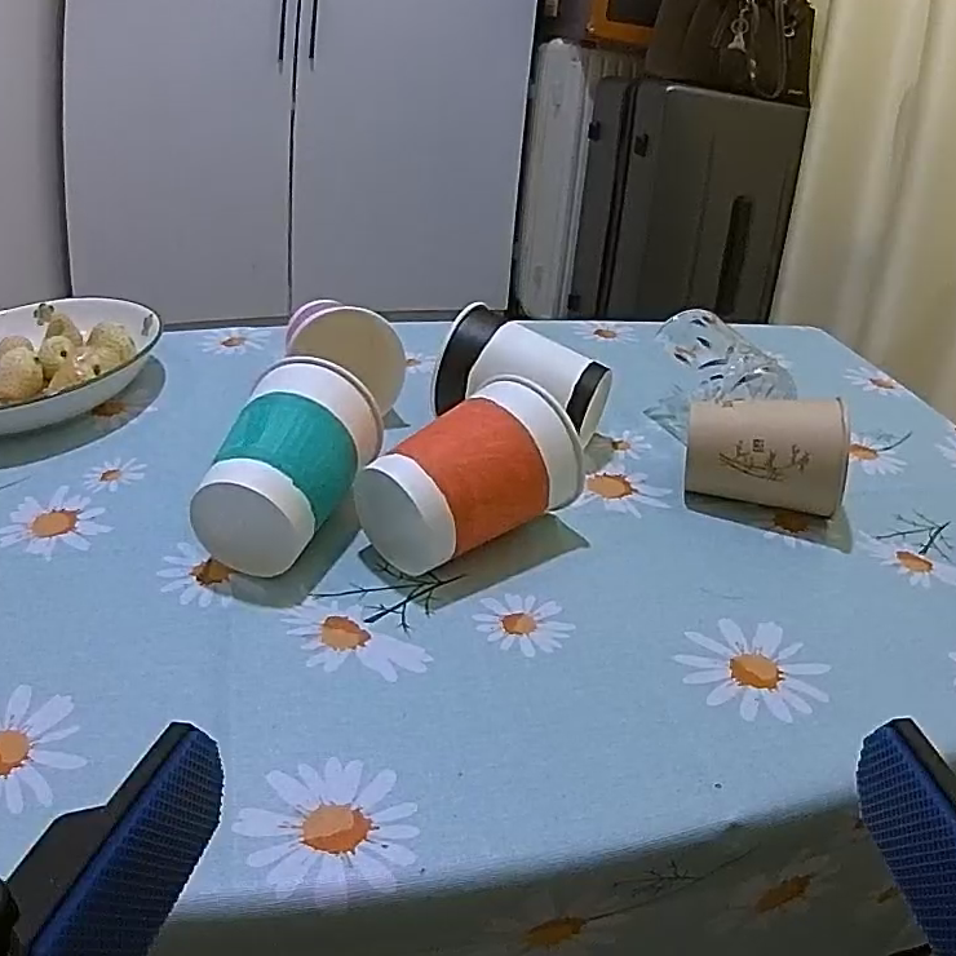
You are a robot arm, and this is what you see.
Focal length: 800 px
Within the camera frame, is the brown paper cup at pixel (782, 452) situated up or down from the suitcase at pixel (687, 172)? down
Does the brown paper cup span more than 10 cm in width? (yes/no) no
If the brown paper cup were pushed to the suitcase at pixel (687, 172), would it move closer to the viewer or farther from the viewer? farther
